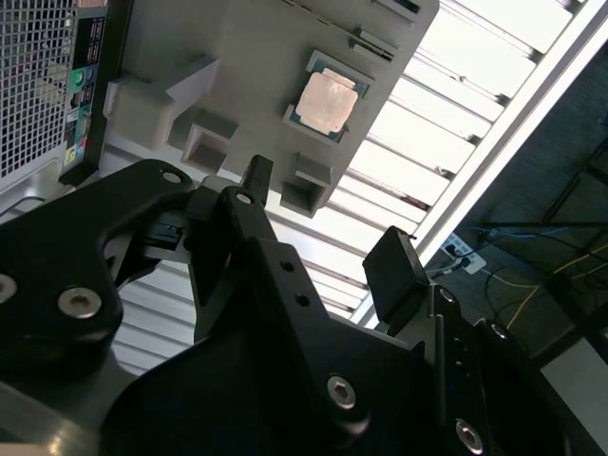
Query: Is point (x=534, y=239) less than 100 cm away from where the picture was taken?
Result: no
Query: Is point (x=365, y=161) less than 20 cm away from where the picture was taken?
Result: no
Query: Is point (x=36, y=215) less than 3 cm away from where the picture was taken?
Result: no
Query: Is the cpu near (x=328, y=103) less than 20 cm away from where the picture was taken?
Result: no
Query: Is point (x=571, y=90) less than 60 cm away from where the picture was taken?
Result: no
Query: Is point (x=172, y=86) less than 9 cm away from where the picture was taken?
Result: no
